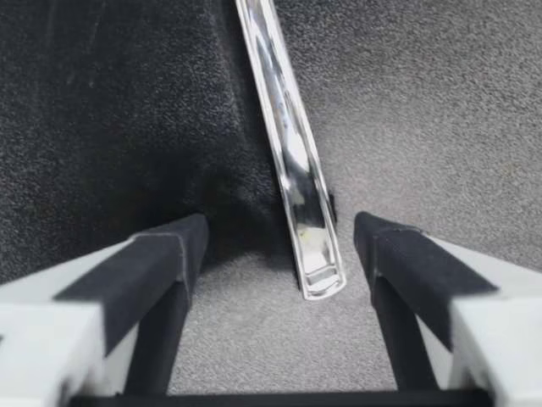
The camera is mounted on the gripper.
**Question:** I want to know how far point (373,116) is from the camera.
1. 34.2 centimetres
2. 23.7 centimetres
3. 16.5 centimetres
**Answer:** 3

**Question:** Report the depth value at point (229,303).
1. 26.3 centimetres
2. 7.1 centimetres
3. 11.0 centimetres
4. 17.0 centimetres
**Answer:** 4

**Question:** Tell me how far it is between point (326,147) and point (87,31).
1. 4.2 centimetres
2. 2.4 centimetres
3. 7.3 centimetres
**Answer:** 3

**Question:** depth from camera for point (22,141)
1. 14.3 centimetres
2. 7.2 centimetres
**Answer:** 1

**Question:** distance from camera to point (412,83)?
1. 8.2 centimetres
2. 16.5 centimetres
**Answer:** 2

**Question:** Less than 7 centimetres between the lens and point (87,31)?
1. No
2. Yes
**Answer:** 1

